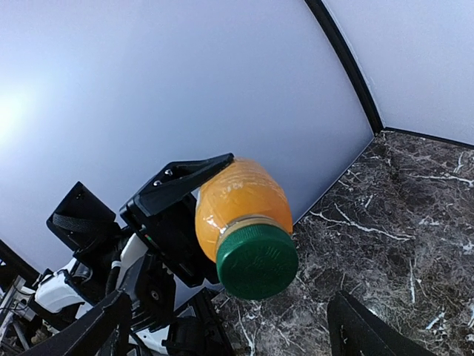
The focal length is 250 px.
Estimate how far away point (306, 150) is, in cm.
65.3
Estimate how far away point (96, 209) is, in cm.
23.8
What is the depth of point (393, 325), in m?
0.309
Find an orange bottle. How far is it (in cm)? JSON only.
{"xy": [244, 222], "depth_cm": 12.2}
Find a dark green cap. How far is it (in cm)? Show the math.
Pixel: (257, 256)
Endpoints: (217, 273), (296, 250)
Size in pixels = √((296 − 217)² + (273 − 250)²) = 82 px
Real size ≈ 3.8 cm
Distance = focal length × real size / size in pixels = 250 × 3.8 / 82 = 11.6 cm
